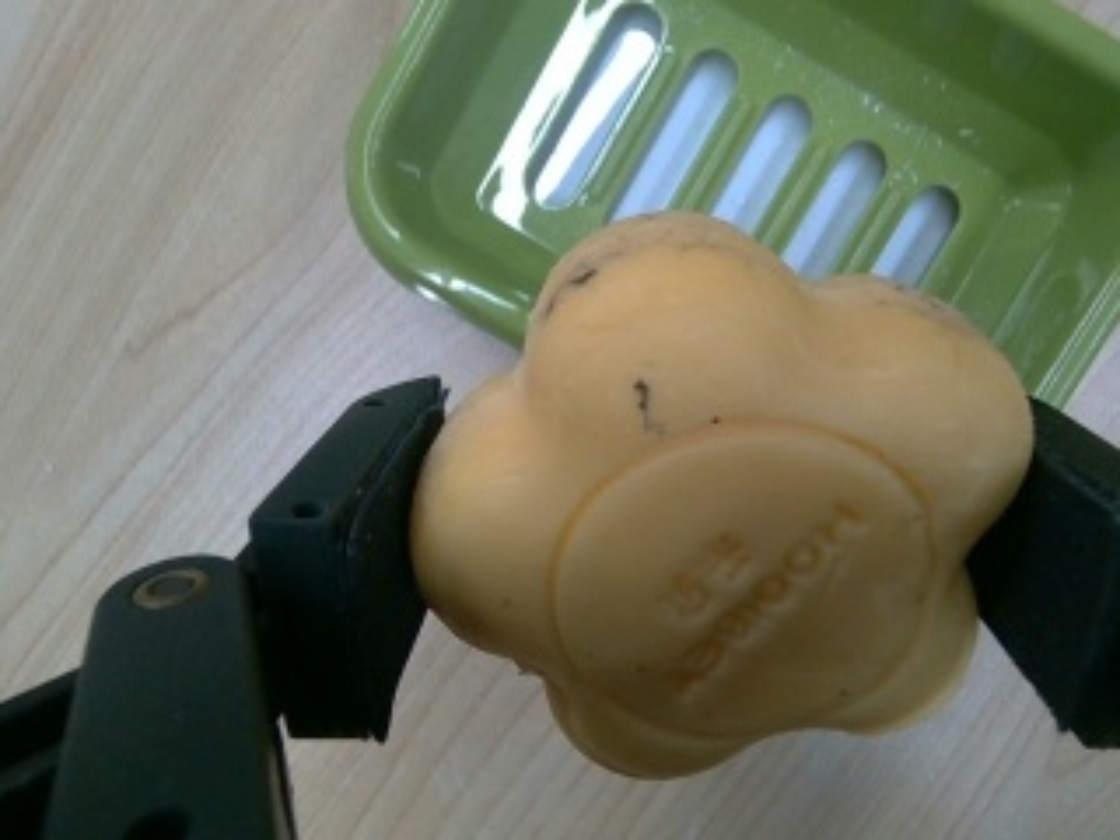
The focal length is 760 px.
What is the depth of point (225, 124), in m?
0.158
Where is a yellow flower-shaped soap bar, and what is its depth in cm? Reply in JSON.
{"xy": [712, 491], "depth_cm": 6.6}
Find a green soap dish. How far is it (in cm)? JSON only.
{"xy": [939, 141], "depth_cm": 14.8}
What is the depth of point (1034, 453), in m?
0.076
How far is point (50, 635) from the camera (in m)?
0.172
